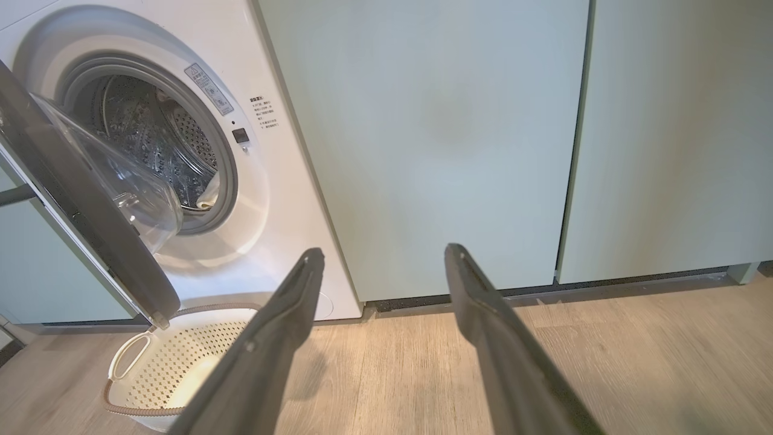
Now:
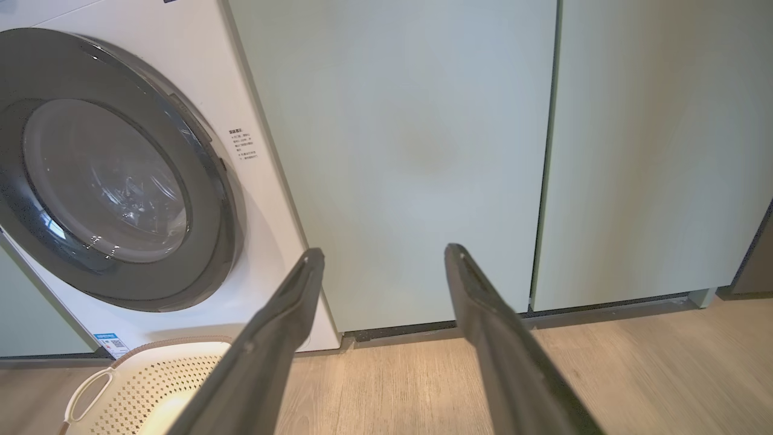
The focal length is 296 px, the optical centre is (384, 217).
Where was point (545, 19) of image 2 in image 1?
out of view
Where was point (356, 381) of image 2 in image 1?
[378, 348]
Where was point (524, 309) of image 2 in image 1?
[549, 282]
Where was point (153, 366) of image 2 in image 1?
[187, 331]
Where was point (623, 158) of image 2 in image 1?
[662, 120]
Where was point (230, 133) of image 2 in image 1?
[251, 101]
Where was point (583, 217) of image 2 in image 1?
[615, 184]
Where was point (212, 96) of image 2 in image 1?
[232, 64]
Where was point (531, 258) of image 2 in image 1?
[557, 228]
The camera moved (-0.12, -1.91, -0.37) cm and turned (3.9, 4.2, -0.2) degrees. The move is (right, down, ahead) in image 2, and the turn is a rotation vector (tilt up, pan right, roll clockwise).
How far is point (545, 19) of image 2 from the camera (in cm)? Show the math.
Same point in image 1: out of view, so can't triangulate
Depth by eye ≈ 36.2 cm
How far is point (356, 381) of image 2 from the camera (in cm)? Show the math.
Same point in image 1: (378, 348)
Lens distortion: small
Corrected for the turn = (378, 348) rotated by (-3.9, -4.2, 0.2) degrees = (355, 373)
Parallax in y = 373 − 381 = -8 px, too small to triangulate
Depth by eye ≈ 62.3 cm
